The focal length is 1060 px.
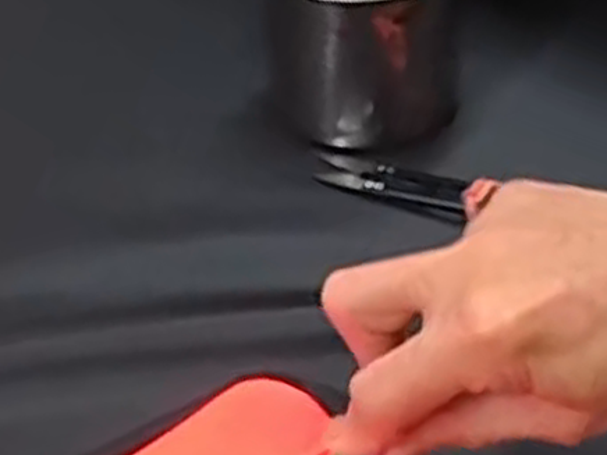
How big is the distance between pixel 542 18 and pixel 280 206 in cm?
21.3

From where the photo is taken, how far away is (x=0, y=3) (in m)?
0.64

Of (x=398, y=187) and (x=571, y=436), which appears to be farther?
(x=398, y=187)

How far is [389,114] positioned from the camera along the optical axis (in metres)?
0.53

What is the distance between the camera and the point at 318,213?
0.50m

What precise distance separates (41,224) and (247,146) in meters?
0.11

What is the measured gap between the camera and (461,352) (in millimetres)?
284

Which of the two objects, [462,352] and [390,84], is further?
[390,84]

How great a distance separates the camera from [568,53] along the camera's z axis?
614 millimetres

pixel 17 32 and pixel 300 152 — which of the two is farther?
pixel 17 32

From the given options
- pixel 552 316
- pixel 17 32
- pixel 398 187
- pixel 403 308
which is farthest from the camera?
pixel 17 32

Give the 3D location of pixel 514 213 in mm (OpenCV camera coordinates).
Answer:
(64, -4, 315)

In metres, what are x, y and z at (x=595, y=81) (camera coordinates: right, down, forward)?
(0.171, -0.086, 0.614)

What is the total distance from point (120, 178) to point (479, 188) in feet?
0.58

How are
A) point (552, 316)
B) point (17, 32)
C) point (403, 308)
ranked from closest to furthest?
point (552, 316)
point (403, 308)
point (17, 32)

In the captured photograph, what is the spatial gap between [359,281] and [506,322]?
0.05 metres

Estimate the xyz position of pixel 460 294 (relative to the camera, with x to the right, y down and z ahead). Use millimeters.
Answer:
(44, 19, 291)

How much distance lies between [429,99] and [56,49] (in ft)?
0.72

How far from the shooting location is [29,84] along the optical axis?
600 millimetres

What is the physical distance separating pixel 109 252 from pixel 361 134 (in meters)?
0.14

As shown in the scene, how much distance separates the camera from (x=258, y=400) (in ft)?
1.19

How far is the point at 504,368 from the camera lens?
0.933 ft

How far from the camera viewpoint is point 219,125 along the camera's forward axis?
0.56 metres
